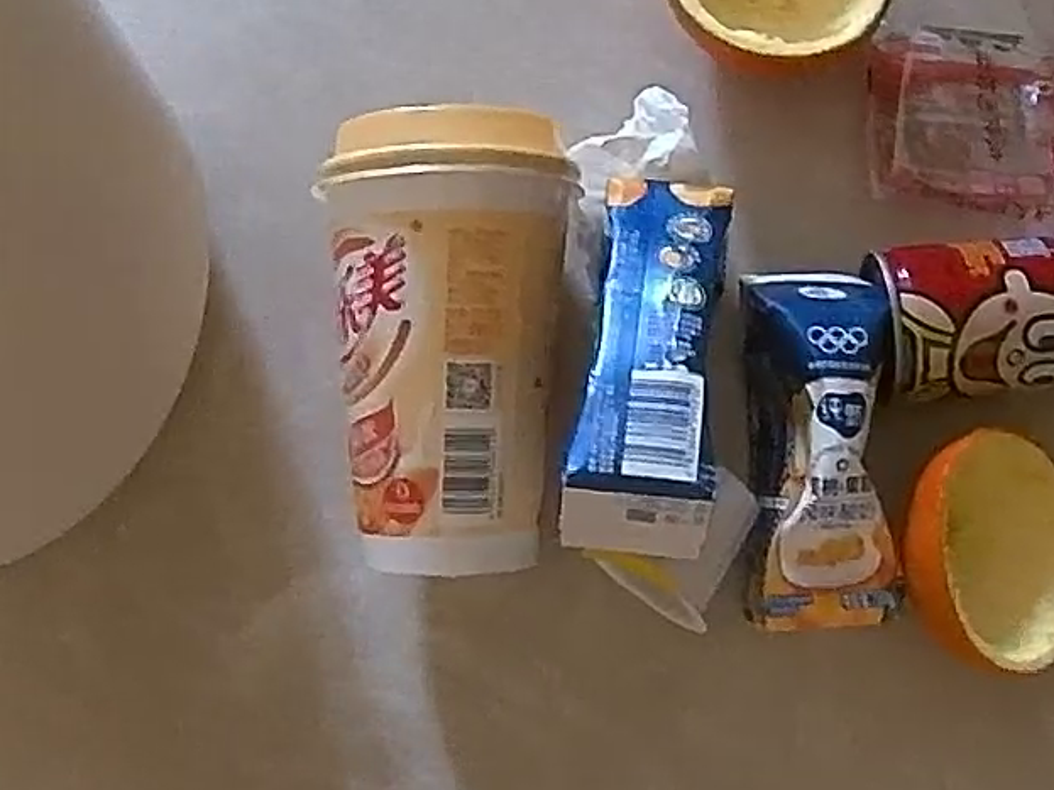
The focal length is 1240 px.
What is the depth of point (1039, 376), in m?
0.394
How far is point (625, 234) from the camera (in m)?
0.376
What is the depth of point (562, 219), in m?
0.370
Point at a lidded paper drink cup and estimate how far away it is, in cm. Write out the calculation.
Pixel: (440, 344)
Edge pixels: (439, 105), (475, 576)
Apparent size = sqrt((475 - 439)^2 + (576 - 105)^2) = 472 px
Physical size ≈ 14.1 cm
Distance = focal length * physical size / apparent size = 1240 * 14.1 / 472 = 37.0 cm
